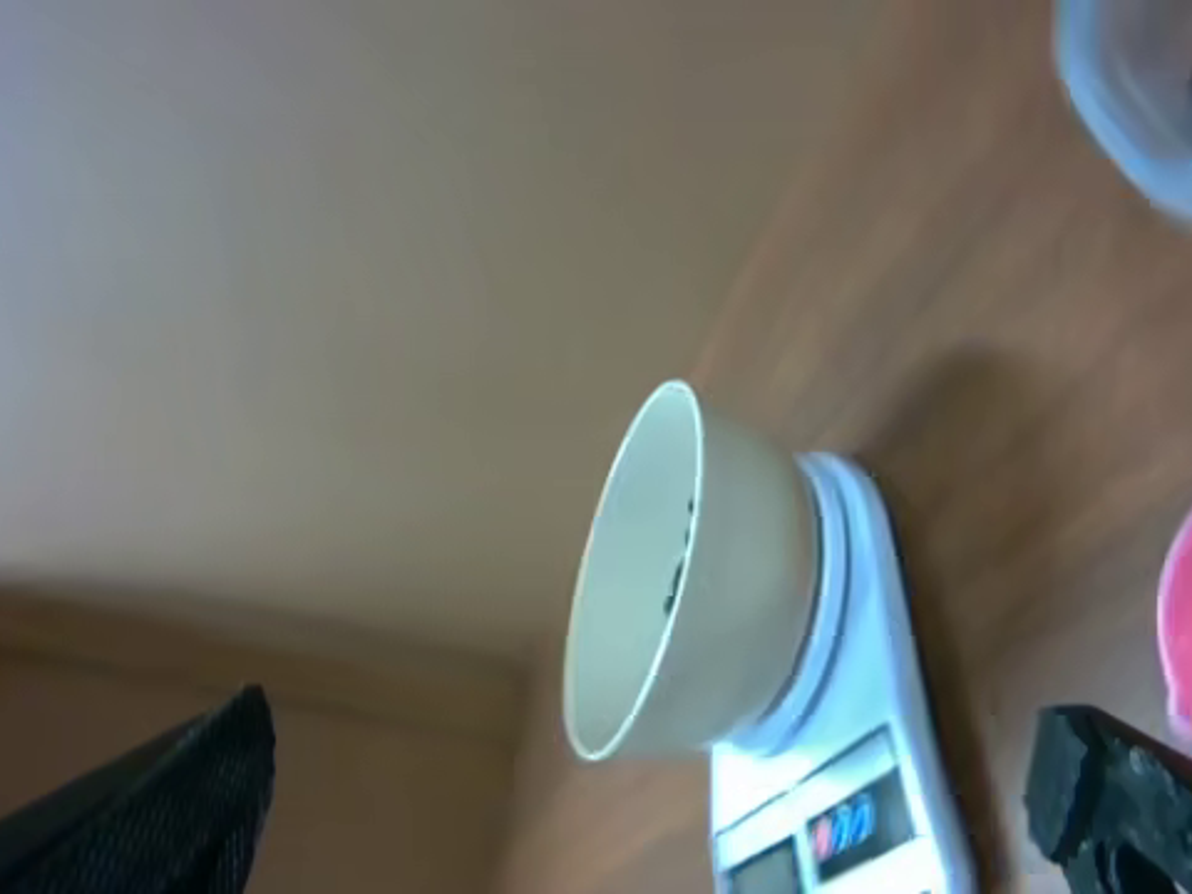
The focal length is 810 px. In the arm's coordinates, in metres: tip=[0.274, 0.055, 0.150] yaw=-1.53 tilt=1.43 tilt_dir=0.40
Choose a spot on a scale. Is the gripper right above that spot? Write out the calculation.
Scale: pixel (835, 818)
Going straight down, the gripper lands: right of the image
Error right in the image ≈ -0.178 m
Error up in the image ≈ 0.065 m
Image right, in the arm's axes = (cos(yaw), sin(yaw)) = (cos(-1.53), sin(-1.53)) = (0.041, -0.999)
Image up, in the arm's axes = (-sin(yaw), cos(yaw)) = (0.999, 0.041)
Move = error right × image right + error up × image up = -0.178 × (0.041, -0.999) + 0.065 × (0.999, 0.041) = (0.058, 0.180) m
Goal = tip + move = (0.274, 0.055) + (0.058, 0.180) = (0.332, 0.235) m
Length of the move = √(0.058² + 0.180²) = 0.189 m
Lined up (within 0.02 m)? 0.189 ≥ 0.02, so no
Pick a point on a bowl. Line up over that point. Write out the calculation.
Bowl: pixel (699, 567)
Going straight down, the gripper lands: right of the image
Error right in the image ≈ -0.125 m
Error up in the image ≈ 0.122 m
Image right, in the arm's axes = (cos(yaw), sin(yaw)) = (cos(-1.53), sin(-1.53)) = (0.041, -0.999)
Image up, in the arm's axes = (-sin(yaw), cos(yaw)) = (0.999, 0.041)
Move = error right × image right + error up × image up = -0.125 × (0.041, -0.999) + 0.122 × (0.999, 0.041) = (0.117, 0.130) m
Goal = tip + move = (0.274, 0.055) + (0.117, 0.130) = (0.391, 0.185) m
Length of the move = √(0.117² + 0.130²) = 0.175 m
Lined up before the move (within 0.02 m)? 0.175 ≥ 0.02, so no
